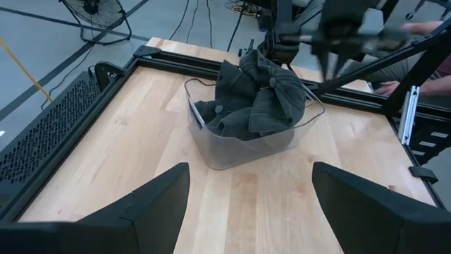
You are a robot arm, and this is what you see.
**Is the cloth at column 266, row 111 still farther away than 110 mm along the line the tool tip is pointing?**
Yep.

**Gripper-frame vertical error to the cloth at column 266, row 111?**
Down 46 mm.

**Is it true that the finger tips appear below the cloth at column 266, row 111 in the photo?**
Yep.

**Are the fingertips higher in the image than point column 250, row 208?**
Yep.

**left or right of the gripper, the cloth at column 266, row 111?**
Right.

